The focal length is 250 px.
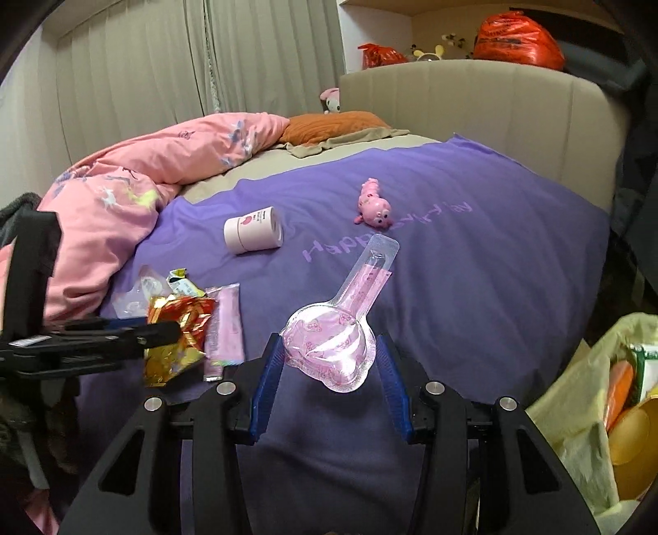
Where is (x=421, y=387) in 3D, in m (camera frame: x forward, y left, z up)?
(0.075, -0.031, -0.037)

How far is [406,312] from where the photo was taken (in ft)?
0.642

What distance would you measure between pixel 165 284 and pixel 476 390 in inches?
11.98

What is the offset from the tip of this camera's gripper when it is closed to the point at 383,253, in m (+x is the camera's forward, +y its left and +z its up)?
(0.029, -0.033, 0.051)

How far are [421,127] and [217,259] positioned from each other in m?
0.921

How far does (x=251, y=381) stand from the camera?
0.260ft

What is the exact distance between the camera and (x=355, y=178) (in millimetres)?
464

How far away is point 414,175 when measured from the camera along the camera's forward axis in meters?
0.451

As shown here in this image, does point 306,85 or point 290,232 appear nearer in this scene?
point 290,232

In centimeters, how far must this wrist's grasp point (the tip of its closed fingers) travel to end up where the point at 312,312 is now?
2.1

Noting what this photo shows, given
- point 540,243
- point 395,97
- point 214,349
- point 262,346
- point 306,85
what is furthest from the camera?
point 306,85

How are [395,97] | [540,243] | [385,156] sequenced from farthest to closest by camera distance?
[395,97] → [385,156] → [540,243]

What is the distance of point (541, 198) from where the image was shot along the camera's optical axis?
1.100ft

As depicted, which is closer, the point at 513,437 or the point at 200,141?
the point at 513,437

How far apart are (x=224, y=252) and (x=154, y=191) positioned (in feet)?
0.988

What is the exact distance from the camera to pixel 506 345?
0.156m

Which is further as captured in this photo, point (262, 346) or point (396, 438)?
point (262, 346)

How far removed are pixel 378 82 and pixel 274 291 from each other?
1.187 m

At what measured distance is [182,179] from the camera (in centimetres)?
59.2

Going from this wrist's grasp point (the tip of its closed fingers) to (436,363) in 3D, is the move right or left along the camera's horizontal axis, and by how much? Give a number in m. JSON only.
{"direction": "right", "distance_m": 0.073}

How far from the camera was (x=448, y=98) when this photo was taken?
0.659 meters

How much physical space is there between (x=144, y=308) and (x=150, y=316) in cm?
4.8

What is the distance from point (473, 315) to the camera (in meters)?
0.182

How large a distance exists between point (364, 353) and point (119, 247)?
16.44 inches

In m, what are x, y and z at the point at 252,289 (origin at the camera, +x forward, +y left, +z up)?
(0.251, 0.078, -0.014)

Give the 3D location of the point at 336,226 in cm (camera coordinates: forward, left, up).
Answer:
(32.7, -0.9, 6.4)

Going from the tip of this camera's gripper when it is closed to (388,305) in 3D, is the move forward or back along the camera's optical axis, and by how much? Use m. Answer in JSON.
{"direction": "forward", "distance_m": 0.077}
